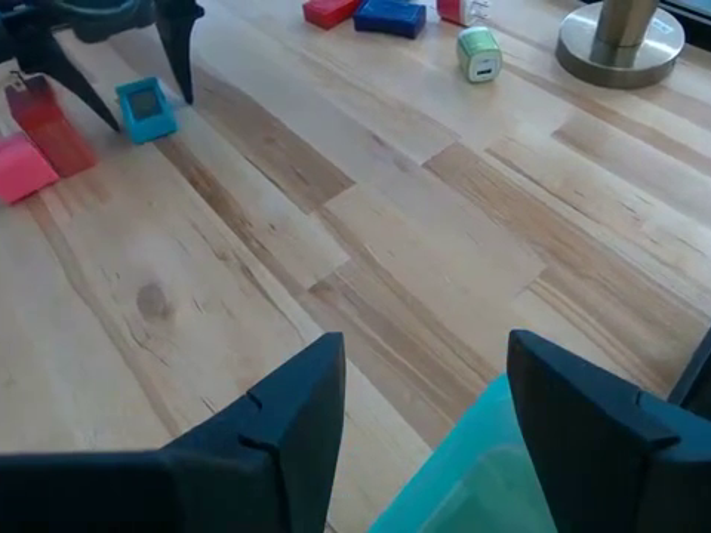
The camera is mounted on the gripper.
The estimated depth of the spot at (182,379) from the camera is 26.8 centimeters.
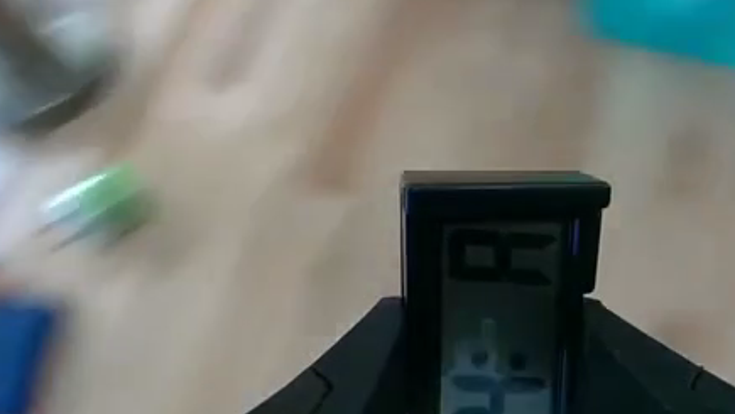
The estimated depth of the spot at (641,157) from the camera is 31.6 centimeters.
